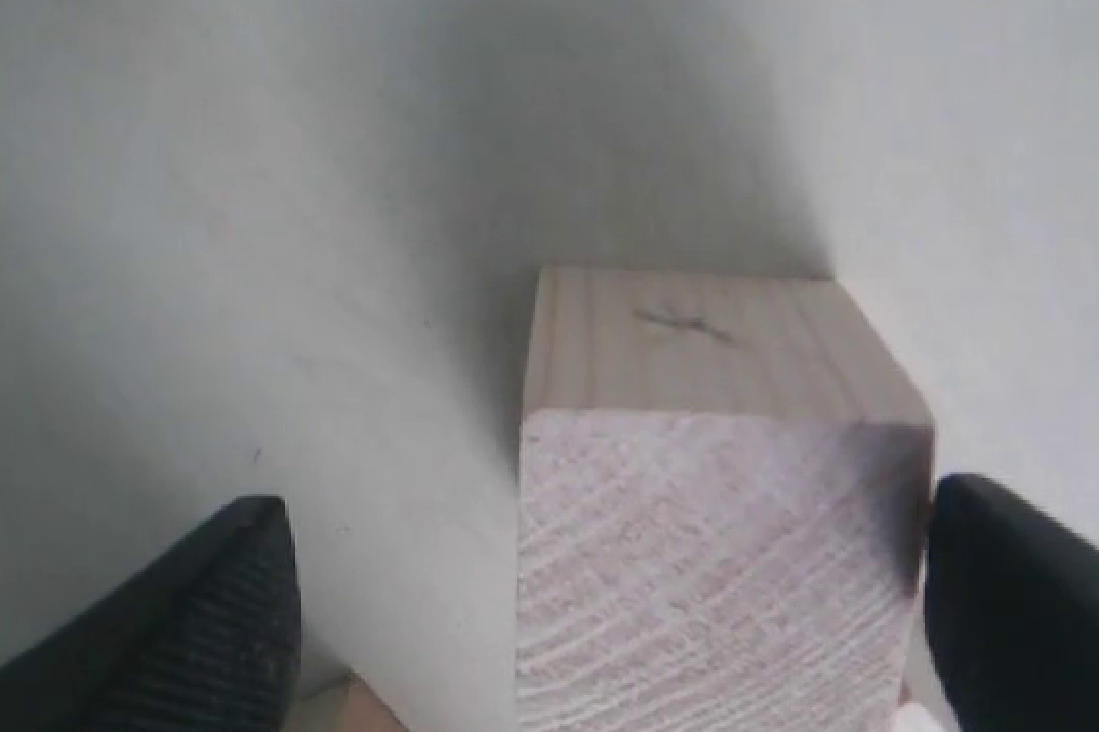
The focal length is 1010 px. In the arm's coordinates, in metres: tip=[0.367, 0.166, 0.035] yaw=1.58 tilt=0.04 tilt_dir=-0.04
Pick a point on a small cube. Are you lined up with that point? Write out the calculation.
Small cube: at (720, 523)
Spot straight below the gripper: (606, 553)
Gap right in the picture ~ 0.014 m
Gap up in the picture ~ 0.004 m
Picture right, in the arm's axes = (cos(yaw), sin(yaw)) = (cos(1.58), sin(1.58)) = (-0.009, 1.000)
Picture up, in the arm's axes = (-sin(yaw), cos(yaw)) = (-1.000, -0.009)
Move = gap right * picture right + gap up * picture up = 0.014 * (-0.009, 1.000) + 0.004 * (-1.000, -0.009) = (-0.004, 0.014) m
New position = tip + move = (0.367, 0.166) + (-0.004, 0.014) = (0.363, 0.180) m
Distance to move = sqrt((-0.004)**2 + 0.014**2) = 0.015 m
Lined up (within 0.02 m)? 0.015 < 0.02, so yes
